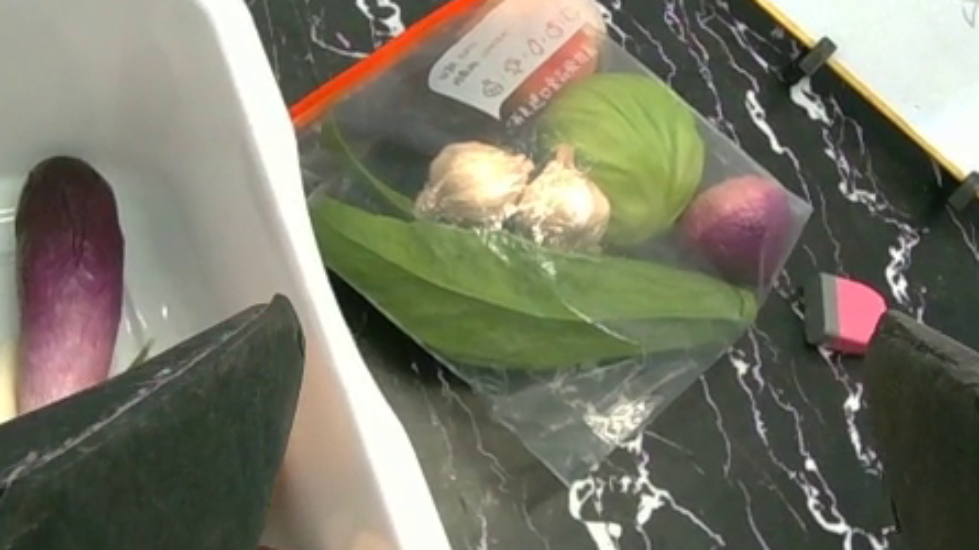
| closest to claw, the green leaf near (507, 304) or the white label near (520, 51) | the green leaf |
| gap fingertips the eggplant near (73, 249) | 33.3 cm |
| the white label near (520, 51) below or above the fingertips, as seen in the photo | above |
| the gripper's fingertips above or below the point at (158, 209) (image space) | below |
